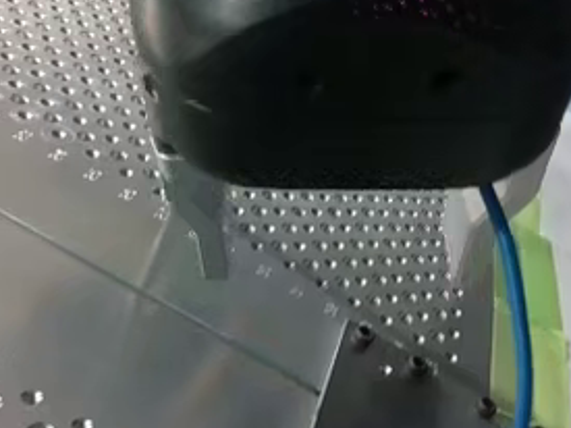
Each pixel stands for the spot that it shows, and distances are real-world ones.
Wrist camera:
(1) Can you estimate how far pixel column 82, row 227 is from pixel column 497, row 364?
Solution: Pixel column 82, row 227 lies at a distance from pixel column 497, row 364 of about 0.231 meters.
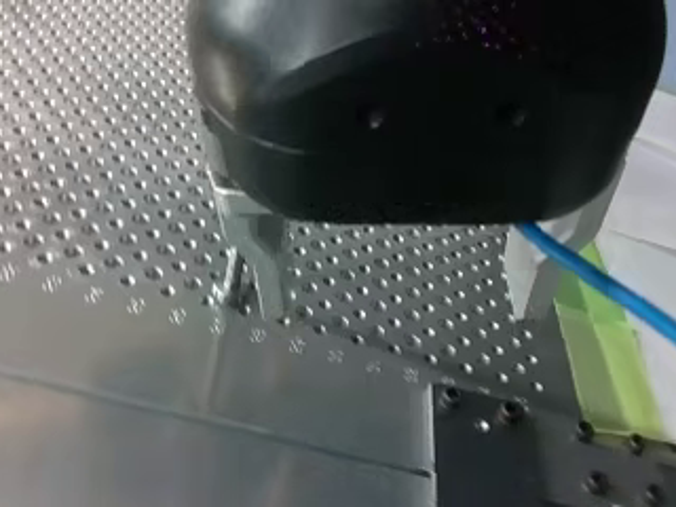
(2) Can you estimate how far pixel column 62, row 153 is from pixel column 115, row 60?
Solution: Pixel column 62, row 153 lies at a distance from pixel column 115, row 60 of about 0.136 meters.
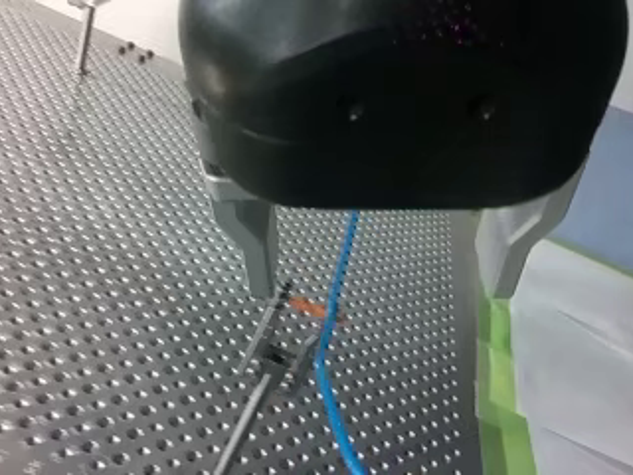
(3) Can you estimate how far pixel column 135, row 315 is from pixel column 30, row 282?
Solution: Pixel column 135, row 315 lies at a distance from pixel column 30, row 282 of about 0.079 meters.
